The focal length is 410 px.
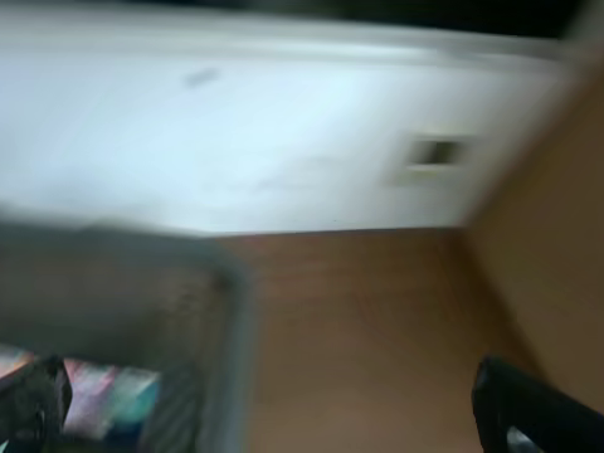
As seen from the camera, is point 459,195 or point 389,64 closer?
point 389,64

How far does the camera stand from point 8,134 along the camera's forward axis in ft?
1.721

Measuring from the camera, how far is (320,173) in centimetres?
71.4

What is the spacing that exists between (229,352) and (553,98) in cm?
66.0

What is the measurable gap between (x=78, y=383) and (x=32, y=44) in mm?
410

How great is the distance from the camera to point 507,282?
32.70 inches

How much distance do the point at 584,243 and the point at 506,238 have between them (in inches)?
6.19

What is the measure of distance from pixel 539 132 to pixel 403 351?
1.484 ft

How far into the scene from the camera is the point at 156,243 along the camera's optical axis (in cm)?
41.1

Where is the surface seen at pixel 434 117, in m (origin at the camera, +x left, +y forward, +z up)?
(-0.210, 0.666, 0.173)

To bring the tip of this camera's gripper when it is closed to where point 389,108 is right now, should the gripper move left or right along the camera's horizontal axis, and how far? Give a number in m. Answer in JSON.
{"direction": "right", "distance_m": 0.139}

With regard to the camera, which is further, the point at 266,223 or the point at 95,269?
the point at 266,223

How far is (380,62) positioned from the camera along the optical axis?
0.566m

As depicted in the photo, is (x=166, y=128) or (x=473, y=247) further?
(x=473, y=247)

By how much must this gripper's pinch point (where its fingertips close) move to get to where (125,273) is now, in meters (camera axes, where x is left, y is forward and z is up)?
(0.188, 0.343, -0.018)

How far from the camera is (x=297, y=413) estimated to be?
602 mm

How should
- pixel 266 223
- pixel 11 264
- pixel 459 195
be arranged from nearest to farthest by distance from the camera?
pixel 11 264 → pixel 266 223 → pixel 459 195

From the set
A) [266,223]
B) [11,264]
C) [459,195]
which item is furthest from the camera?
[459,195]

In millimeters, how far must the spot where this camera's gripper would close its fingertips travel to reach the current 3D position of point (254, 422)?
548

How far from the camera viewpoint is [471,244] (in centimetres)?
91.2

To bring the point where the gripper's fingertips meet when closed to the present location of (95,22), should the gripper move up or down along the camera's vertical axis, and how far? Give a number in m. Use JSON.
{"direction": "up", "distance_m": 0.274}

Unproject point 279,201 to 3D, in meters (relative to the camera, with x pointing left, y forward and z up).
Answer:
(0.042, 0.749, 0.045)

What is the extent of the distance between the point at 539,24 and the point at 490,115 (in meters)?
0.146

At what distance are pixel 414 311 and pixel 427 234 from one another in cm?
20.5

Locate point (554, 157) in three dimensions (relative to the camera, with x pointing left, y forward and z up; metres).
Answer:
(-0.438, 0.742, 0.120)

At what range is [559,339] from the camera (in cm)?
72.4

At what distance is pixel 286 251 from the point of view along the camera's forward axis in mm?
790
